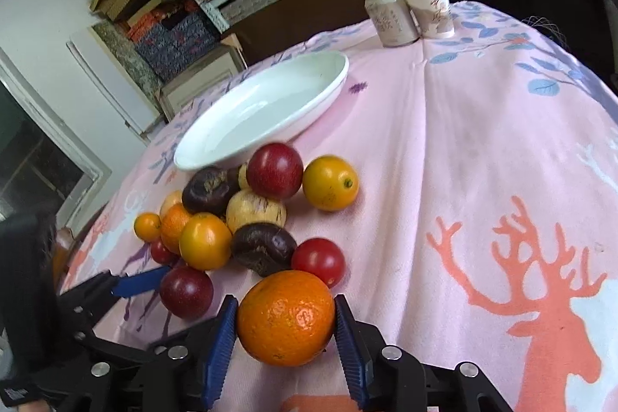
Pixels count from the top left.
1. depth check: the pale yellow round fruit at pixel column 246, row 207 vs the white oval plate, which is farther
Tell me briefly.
I'd go with the white oval plate.
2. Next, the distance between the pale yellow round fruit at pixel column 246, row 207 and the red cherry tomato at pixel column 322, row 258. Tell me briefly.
Close to 2.5in.
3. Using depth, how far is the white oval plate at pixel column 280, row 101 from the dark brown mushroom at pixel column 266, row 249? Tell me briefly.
About 10.5in apart.
